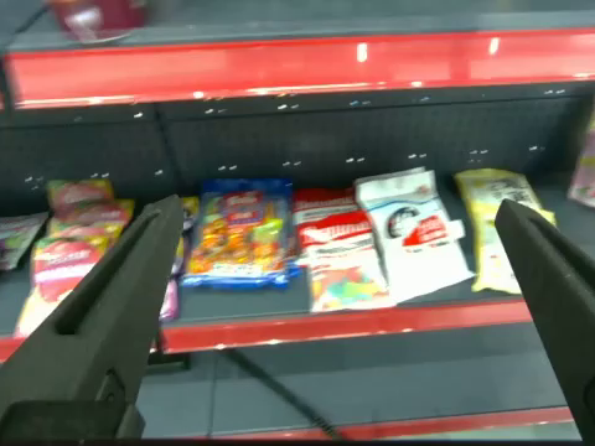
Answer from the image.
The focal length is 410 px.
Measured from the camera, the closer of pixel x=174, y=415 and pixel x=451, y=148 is pixel x=451, y=148.
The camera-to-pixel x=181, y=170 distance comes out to 75.7 centimetres.
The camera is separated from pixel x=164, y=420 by 87.4 centimetres.
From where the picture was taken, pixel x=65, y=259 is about 64.5 centimetres away.
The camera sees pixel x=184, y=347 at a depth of 60.7 centimetres.
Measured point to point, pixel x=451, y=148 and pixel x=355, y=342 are 50.2 centimetres apart.
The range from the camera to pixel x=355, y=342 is 96.8 centimetres.
